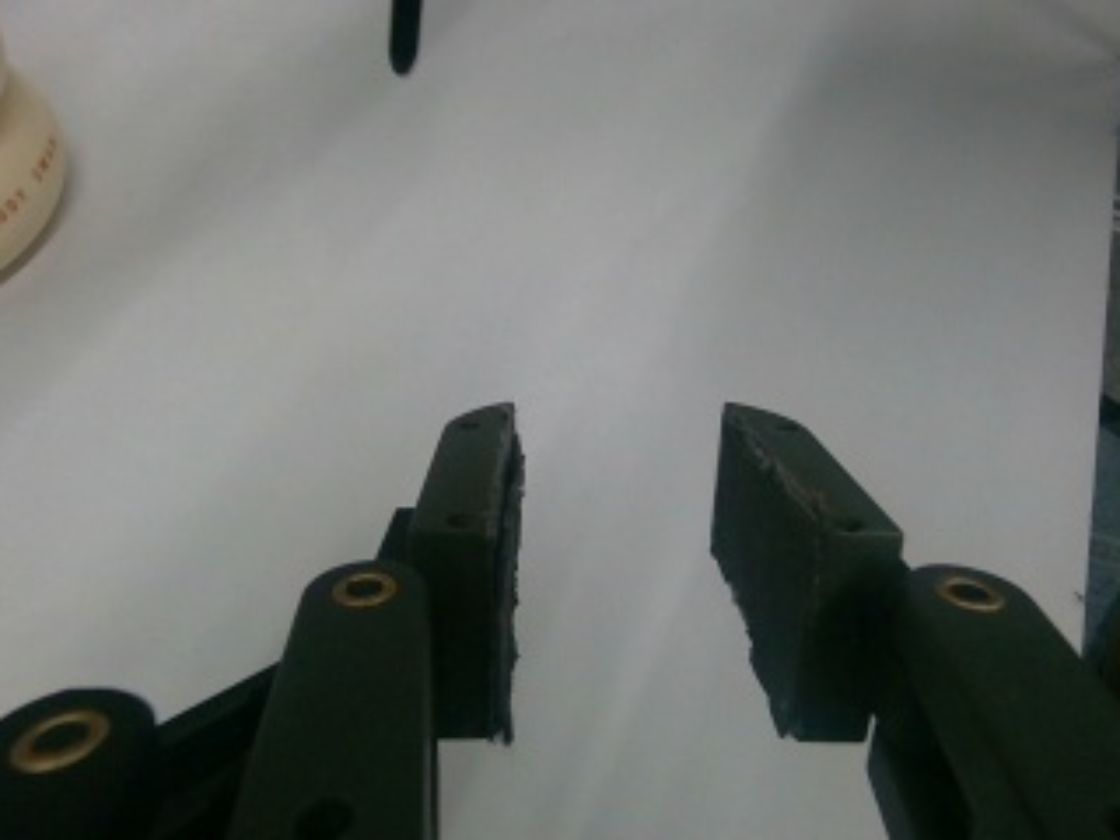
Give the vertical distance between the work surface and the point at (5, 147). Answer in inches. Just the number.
1.2

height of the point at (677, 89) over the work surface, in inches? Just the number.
0.0

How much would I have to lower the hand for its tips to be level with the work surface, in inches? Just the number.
3.2

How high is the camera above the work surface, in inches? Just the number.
7.2

